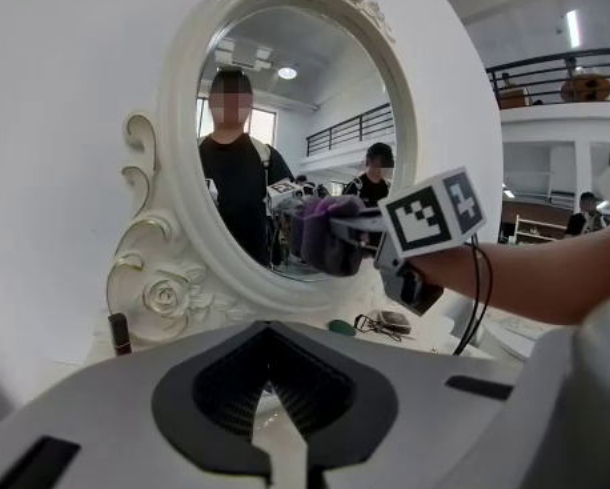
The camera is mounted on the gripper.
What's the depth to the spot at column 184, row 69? 16.3 cm.
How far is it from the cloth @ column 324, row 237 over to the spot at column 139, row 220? 25.7 cm.
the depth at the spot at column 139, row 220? 18.7 cm.
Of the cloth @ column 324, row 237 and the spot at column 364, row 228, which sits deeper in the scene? The cloth @ column 324, row 237.
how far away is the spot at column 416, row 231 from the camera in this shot 18.3 cm.
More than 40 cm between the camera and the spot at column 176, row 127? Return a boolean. False
